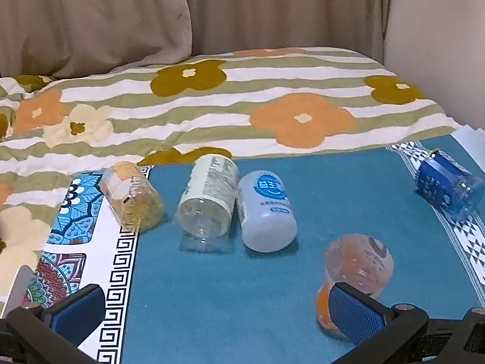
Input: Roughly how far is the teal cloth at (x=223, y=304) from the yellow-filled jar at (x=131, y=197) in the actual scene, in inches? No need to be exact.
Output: roughly 6 in
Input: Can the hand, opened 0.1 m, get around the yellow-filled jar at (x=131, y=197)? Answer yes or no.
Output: yes
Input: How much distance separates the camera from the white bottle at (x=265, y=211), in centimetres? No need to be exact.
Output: 35 cm from the camera.
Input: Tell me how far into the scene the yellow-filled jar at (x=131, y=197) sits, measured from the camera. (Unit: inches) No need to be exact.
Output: It's roughly 16 in from the lens.
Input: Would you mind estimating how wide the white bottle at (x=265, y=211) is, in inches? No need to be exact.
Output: I'd put it at 2 in.
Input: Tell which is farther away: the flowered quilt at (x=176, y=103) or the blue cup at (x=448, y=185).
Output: The flowered quilt is more distant.
